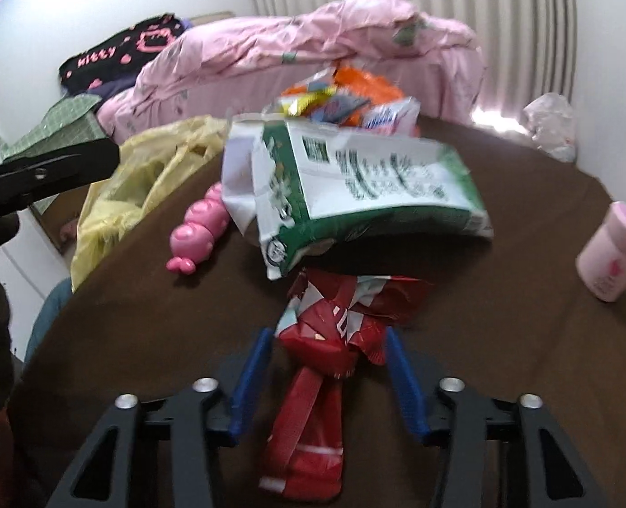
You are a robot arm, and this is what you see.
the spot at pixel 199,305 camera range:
0.16 m
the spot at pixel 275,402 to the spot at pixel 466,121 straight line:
0.62 m
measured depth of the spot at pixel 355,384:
0.12 m
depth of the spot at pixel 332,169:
0.13 m
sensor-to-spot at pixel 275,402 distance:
0.12 m
